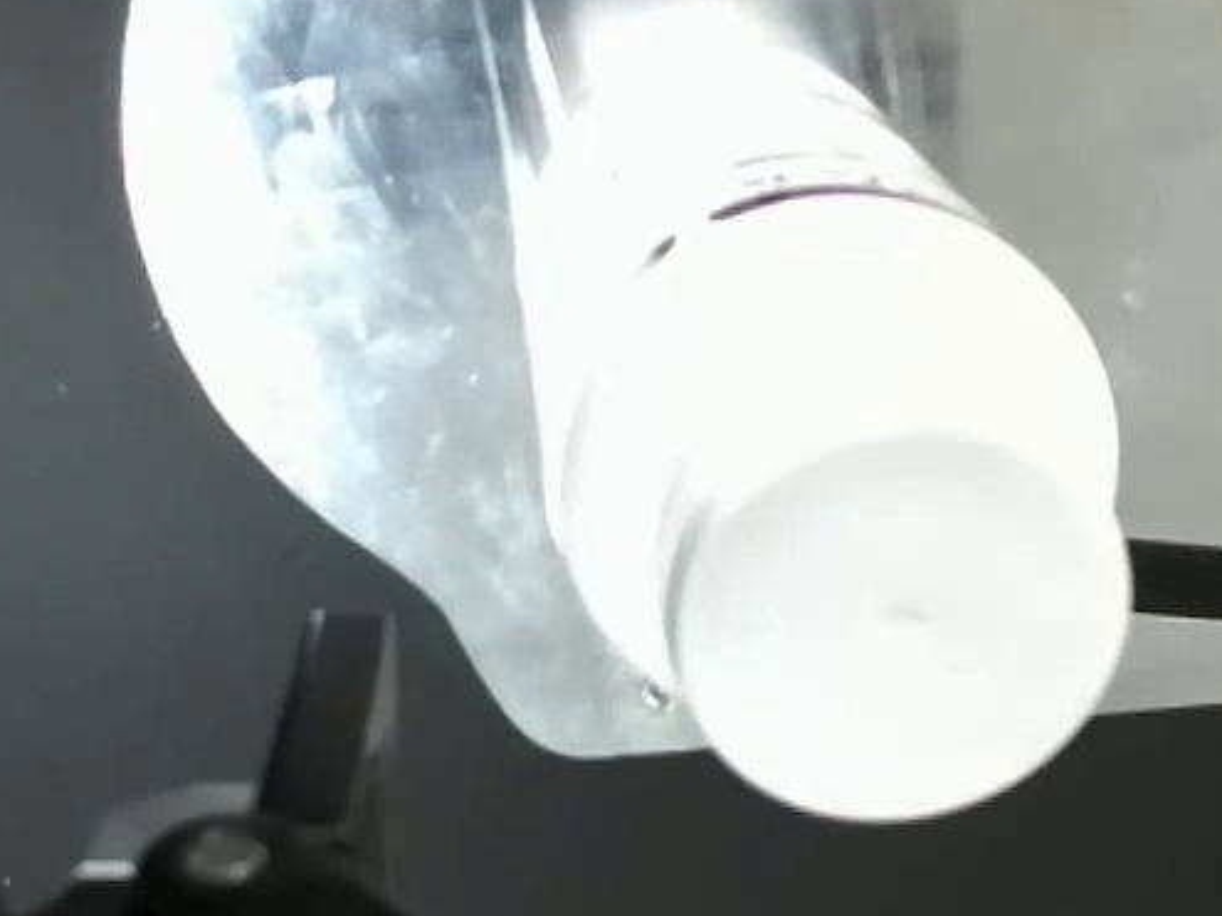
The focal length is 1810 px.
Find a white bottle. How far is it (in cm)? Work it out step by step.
Position in the image: (823, 396)
Edge pixels: (603, 631), (996, 238)
Size in the image = √((996 − 603)² + (631 − 238)²) = 556 px
True size ≈ 5.1 cm
Distance = focal length × true size ÷ size in the image = 1810 × 5.1 ÷ 556 = 16.6 cm
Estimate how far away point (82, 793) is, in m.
0.297
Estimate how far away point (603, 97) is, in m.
0.227
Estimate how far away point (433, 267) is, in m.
0.240
